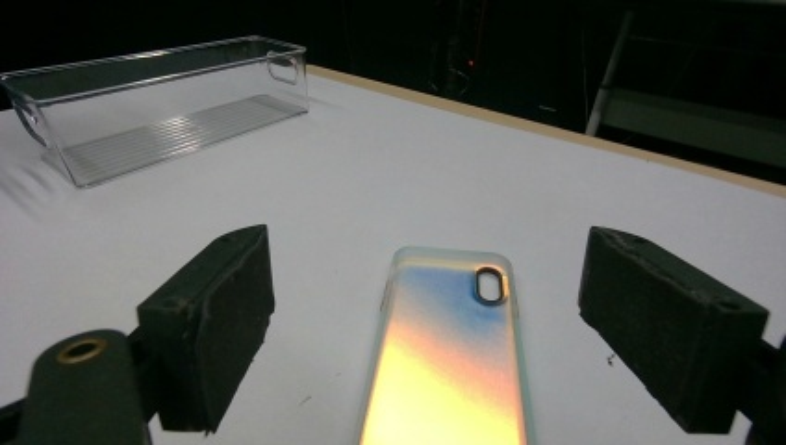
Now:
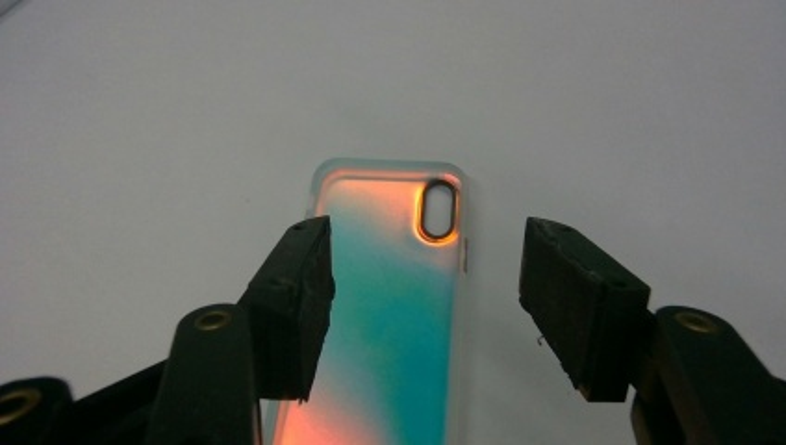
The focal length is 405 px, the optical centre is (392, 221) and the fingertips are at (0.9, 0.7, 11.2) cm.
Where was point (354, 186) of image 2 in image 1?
[422, 267]
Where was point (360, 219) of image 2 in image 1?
[427, 288]
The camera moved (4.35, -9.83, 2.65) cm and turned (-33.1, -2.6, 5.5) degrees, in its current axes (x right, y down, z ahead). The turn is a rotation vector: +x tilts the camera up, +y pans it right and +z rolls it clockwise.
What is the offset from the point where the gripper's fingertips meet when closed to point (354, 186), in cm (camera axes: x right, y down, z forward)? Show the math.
Same point in image 1: (422, 267)
Lens distortion: small
Corrected for the turn = (422, 267) rotated by (33.1, 2.6, -5.5) degrees = (438, 13)
Shift in y = 13 − 186 = -173 px
Pixels from centre = 13 − 221 = -208 px
Depth = (focal length × move down − pixels from centre × move ahead) ÷ shift = (405 × (-9.83) − (-208) × 2.65) ÷ (-173) = (-3981.15 − (-551.2)) ÷ (-173) = -3429.95 ÷ (-173) = 19.8 cm
Right of the camera = (x − centre x) × depth ÷ focal length = (354 − 392) × 19.8 ÷ 405 = -1.9 cm
Down from the camera = (y − centre y) × depth ÷ focal length = (186 − 221) × 19.8 ÷ 405 = -1.7 cm
Offset = (right, down, depth) − fingertips = (-1.9, -1.7, 19.8) − (0.9, 0.7, 11.2) = (-2.8, -2.4, 8.6) cm
Between the fingers? no
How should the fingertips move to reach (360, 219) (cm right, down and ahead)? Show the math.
Same point in image 1: (427, 288)
Lens distortion: small
Corrected for the turn = (427, 288) rotated by (33.1, 2.6, -5.5) degrees = (444, 38)
Shift in y = 38 − 219 = -181 px
Pixels from centre = 38 − 221 = -183 px
Depth = (focal length × move down − pixels from centre × move ahead) ÷ shift = (405 × (-9.83) − (-183) × 2.65) ÷ (-181) = (-3981.15 − (-484.95)) ÷ (-181) = -3496.2 ÷ (-181) = 19.3 cm
Right of the camera = (x − centre x) × depth ÷ focal length = (360 − 392) × 19.3 ÷ 405 = -1.5 cm
Down from the camera = (y − centre y) × depth ÷ focal length = (219 − 221) × 19.3 ÷ 405 = -0.1 cm
Offset = (right, down, depth) − fingertips = (-1.5, -0.1, 19.3) − (0.9, 0.7, 11.2) = (-2.4, -0.8, 8.1) cm
Between the fingers? no
